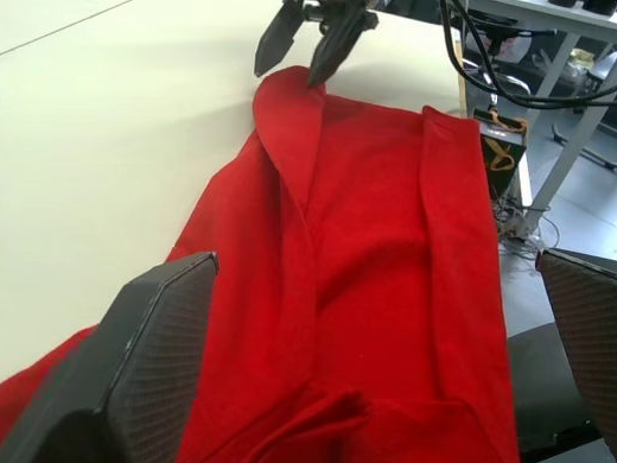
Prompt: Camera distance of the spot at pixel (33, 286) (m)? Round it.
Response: 0.21

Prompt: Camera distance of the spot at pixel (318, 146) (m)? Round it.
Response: 0.31

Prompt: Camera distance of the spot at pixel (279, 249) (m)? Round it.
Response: 0.23

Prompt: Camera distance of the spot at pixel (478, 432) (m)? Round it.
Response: 0.16

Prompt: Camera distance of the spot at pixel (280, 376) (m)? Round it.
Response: 0.17

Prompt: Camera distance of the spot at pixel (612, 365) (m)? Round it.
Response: 0.07

